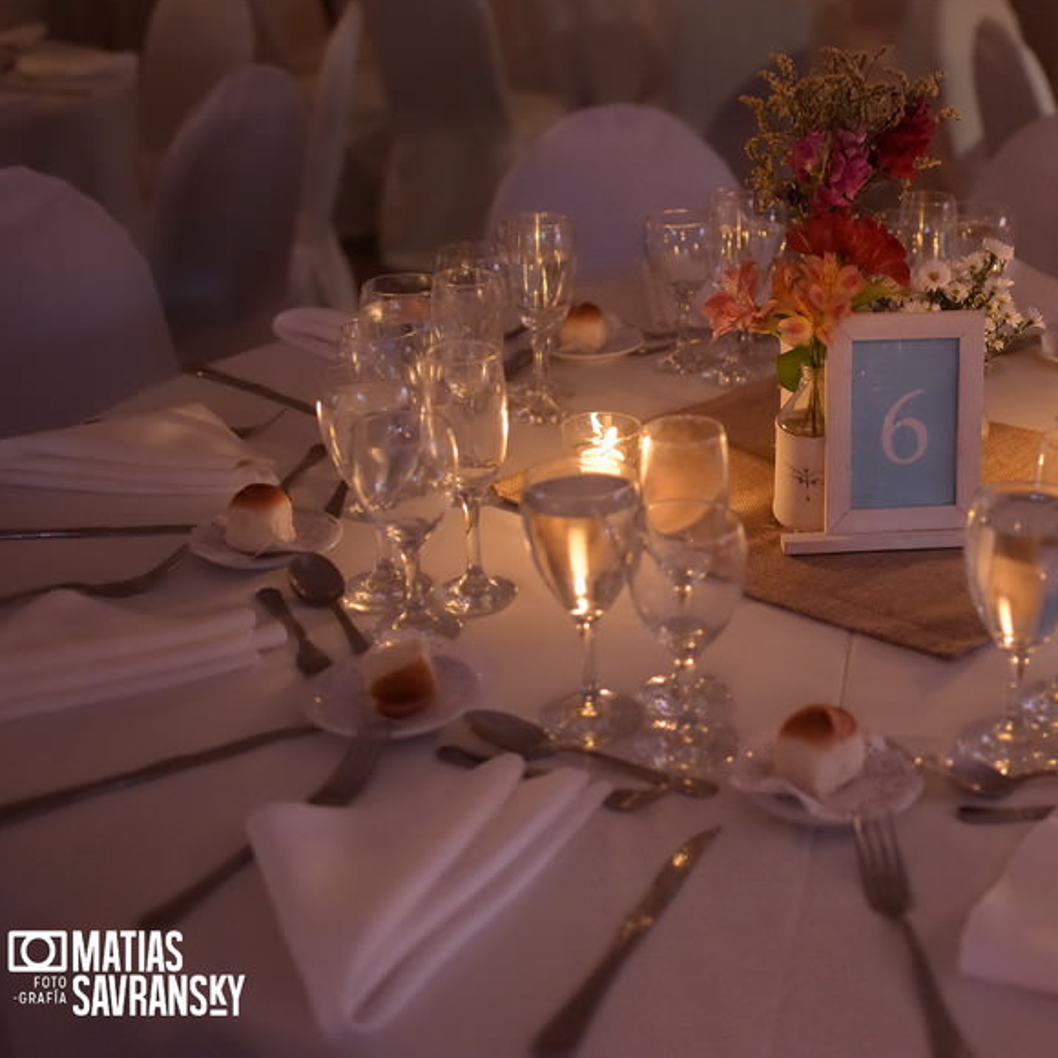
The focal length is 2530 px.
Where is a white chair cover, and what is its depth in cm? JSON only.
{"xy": [440, 108], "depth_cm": 468.4}
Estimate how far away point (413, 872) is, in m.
1.453
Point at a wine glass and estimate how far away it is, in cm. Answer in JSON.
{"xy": [1020, 597], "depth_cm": 154.2}
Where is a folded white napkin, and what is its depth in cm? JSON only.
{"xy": [405, 878], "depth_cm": 144.9}
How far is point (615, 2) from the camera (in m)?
4.960
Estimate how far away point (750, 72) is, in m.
4.669
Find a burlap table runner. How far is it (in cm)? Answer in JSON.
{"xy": [854, 577], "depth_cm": 183.1}
